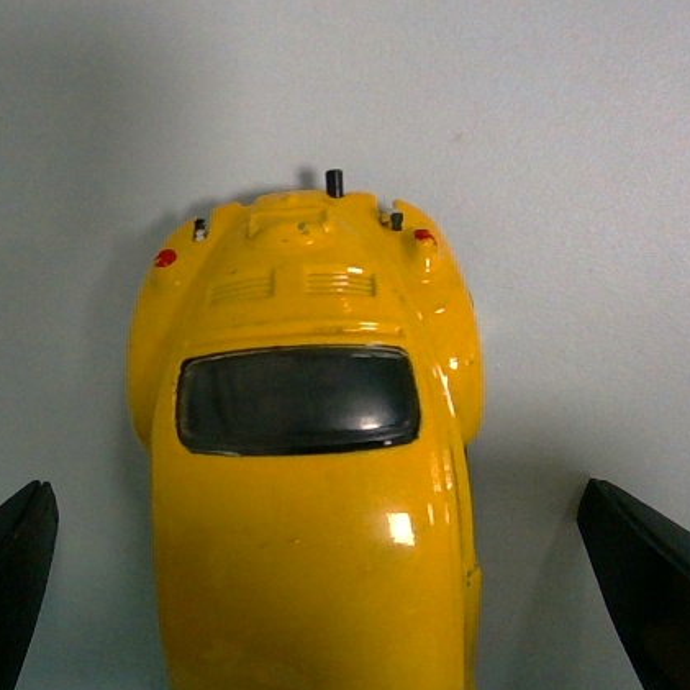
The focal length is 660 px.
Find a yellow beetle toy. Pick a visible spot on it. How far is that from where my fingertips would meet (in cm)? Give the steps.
Where the fingertips would meet: at (307, 486), depth ≈ 10.2 cm
Yellow beetle toy: at (308, 505), depth ≈ 7.0 cm
Forward = object depth − fingertip depth = 7.0 − 10.2 = -3.2 cm
Right of the fingertips ≈ -0.3 cm
Down from the fingertips ≈ -0.5 cm
Distance = √(forward² + right² + down²) = √((-3.2)² + (-0.3)² + (-0.5)²) = 3.3 cm
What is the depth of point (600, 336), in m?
0.098
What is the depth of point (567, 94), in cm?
9.1
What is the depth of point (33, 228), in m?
0.103
